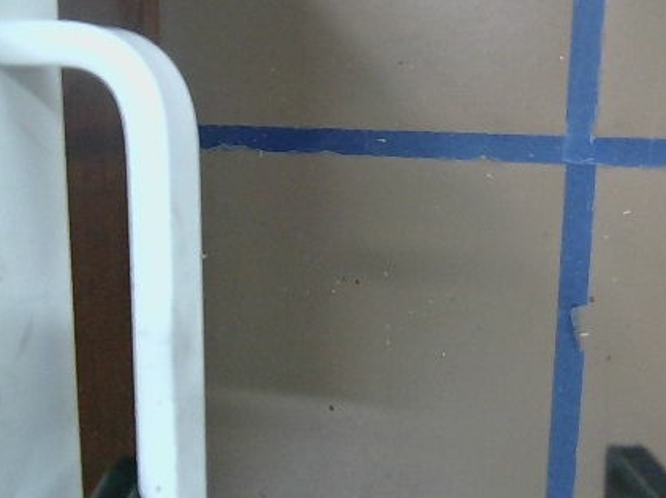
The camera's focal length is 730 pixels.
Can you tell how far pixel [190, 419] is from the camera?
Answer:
About 140 mm.
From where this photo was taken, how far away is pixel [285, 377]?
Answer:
About 296 mm.
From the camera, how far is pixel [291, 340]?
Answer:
About 293 mm.
